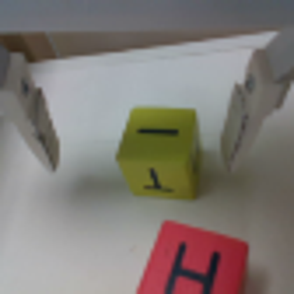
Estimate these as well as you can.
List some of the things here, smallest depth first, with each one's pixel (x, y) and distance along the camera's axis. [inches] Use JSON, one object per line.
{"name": "red letter block", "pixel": [183, 260], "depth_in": 5.5}
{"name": "yellow letter block", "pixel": [159, 152], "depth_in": 6.6}

